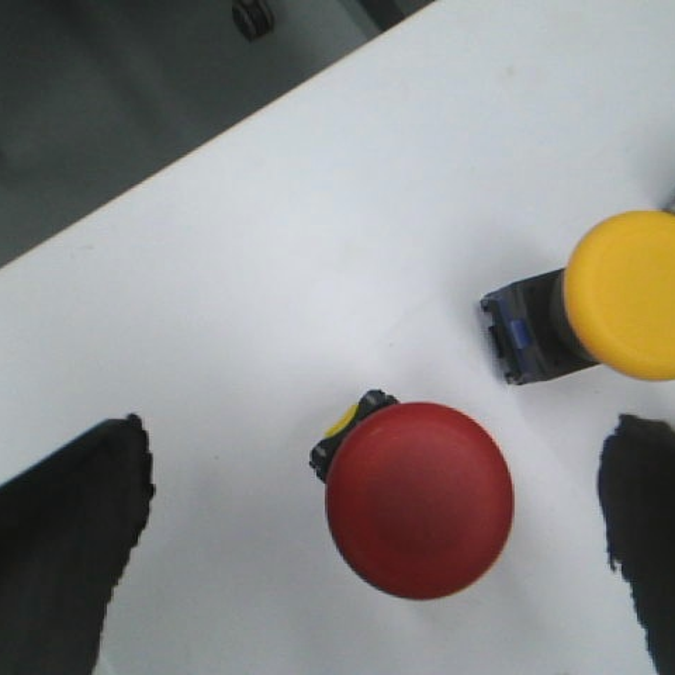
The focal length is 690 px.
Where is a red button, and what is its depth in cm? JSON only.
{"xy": [416, 485], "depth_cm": 13.9}
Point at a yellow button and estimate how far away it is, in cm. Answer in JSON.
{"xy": [648, 281], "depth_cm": 15.0}
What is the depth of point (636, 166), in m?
0.24
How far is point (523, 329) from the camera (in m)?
0.19
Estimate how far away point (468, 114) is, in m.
0.23
